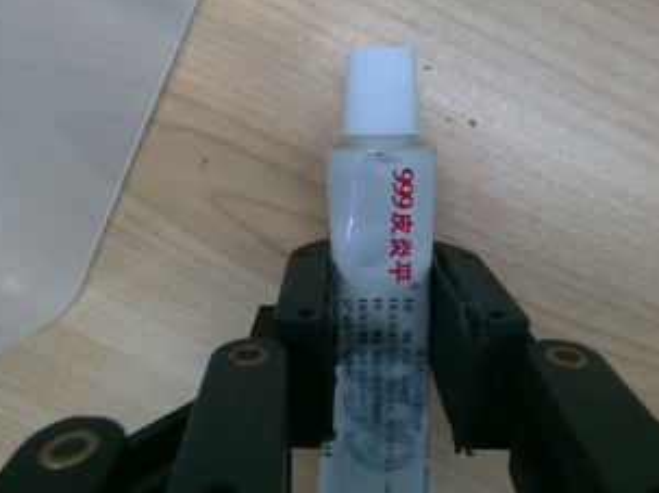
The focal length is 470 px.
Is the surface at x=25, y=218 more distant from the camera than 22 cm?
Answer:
no
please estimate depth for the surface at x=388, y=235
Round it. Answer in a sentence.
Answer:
That's 8 cm.
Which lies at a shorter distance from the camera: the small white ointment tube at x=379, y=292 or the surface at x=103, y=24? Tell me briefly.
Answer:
the small white ointment tube at x=379, y=292
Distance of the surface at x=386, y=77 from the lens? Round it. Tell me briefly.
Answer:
Looks like 8 cm.
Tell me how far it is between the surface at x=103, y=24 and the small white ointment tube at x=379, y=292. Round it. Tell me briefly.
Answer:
Around 9 cm.
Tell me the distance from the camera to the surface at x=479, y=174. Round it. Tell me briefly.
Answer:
Maybe 11 cm.
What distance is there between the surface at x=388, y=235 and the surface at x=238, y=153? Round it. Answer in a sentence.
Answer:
It's about 5 cm.
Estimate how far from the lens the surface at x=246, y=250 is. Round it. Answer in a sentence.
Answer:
The camera is 11 cm from the surface at x=246, y=250.
